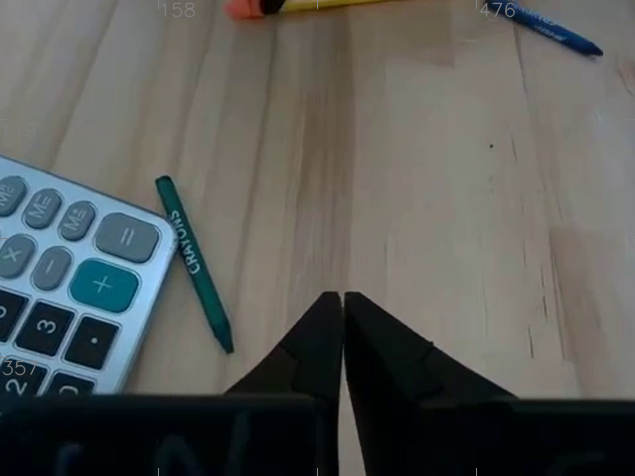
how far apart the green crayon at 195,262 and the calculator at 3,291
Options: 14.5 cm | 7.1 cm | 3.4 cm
7.1 cm
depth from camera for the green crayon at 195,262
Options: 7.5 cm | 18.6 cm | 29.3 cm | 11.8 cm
18.6 cm
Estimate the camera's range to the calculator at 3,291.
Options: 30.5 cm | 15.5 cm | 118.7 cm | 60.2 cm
15.5 cm
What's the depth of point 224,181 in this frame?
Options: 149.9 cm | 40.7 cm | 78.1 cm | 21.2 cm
21.2 cm
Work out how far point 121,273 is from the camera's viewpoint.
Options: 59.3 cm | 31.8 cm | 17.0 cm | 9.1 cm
17.0 cm
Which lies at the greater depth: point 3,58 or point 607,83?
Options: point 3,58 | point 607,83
point 607,83
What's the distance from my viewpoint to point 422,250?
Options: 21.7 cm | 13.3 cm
21.7 cm
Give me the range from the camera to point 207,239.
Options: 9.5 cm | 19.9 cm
19.9 cm
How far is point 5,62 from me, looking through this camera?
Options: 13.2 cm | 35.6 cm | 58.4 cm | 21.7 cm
21.7 cm
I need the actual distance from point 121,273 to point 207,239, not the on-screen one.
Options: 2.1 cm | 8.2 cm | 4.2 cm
4.2 cm
